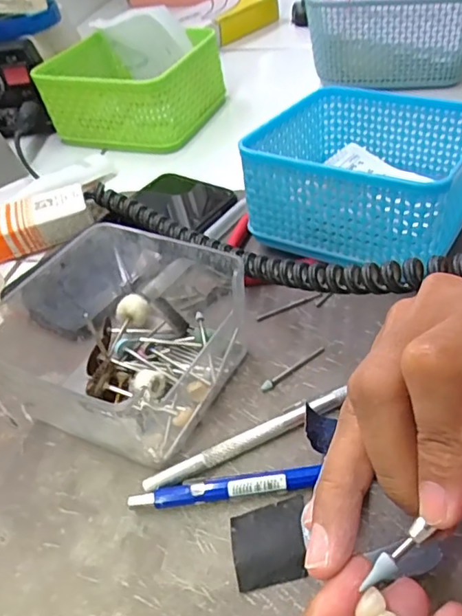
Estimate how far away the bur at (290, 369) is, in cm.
28.2
